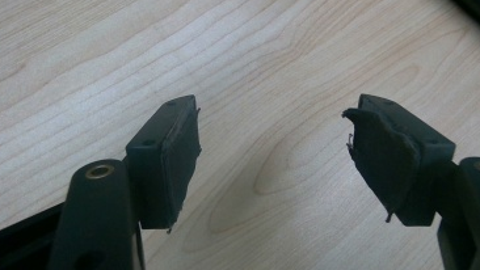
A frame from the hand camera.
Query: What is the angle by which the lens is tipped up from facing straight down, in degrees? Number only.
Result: 12
